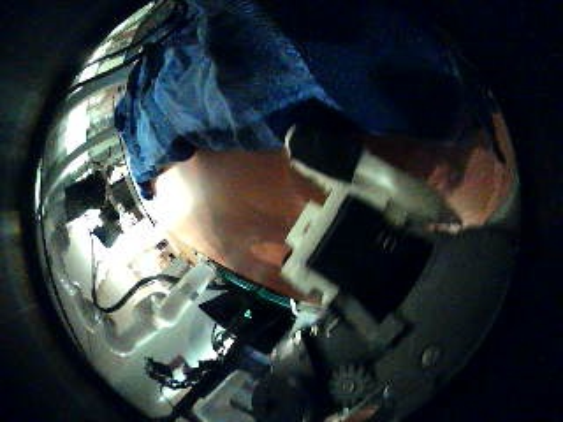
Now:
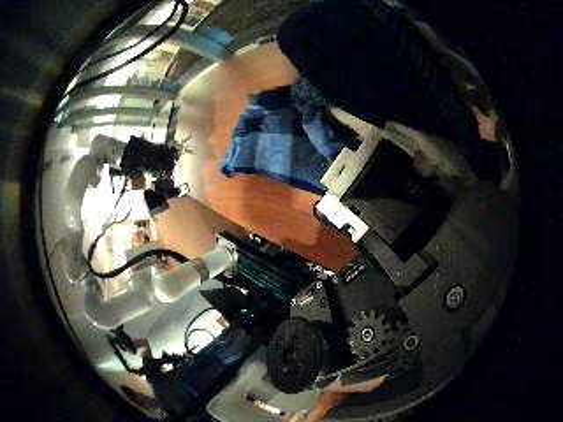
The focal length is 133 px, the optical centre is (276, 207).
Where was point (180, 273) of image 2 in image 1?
[170, 299]
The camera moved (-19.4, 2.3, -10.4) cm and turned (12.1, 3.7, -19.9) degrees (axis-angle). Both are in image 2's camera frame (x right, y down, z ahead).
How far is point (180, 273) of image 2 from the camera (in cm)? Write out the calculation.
Same point in image 1: (170, 299)
Lens distortion: too large to triangulate
Depth by eye ≈ 35.0 cm
